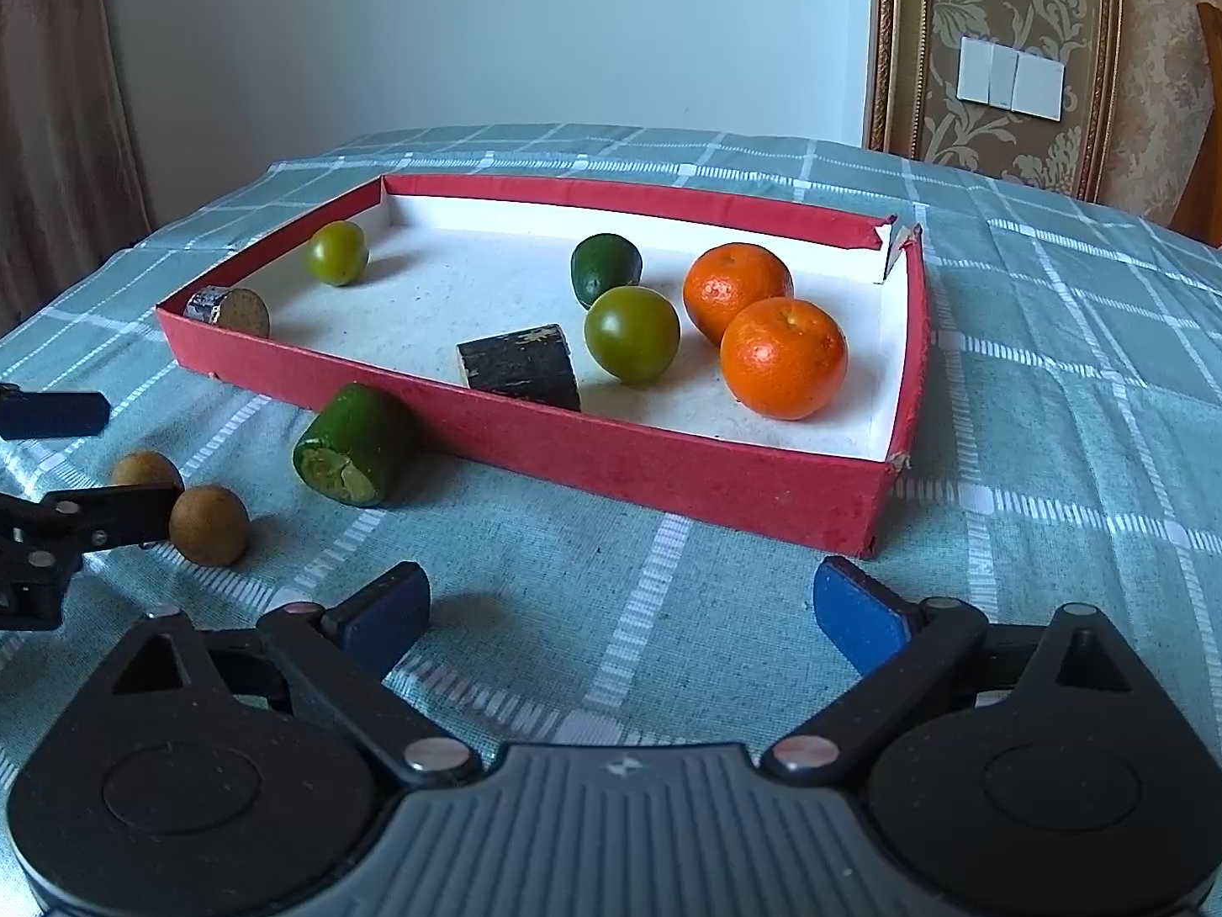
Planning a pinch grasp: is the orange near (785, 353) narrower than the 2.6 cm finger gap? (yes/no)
no
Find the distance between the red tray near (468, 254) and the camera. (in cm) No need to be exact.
33 cm
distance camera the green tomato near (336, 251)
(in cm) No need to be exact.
30 cm
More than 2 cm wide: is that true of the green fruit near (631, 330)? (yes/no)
yes
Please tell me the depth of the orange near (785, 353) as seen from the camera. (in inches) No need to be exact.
8 in
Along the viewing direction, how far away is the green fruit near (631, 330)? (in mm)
221 mm
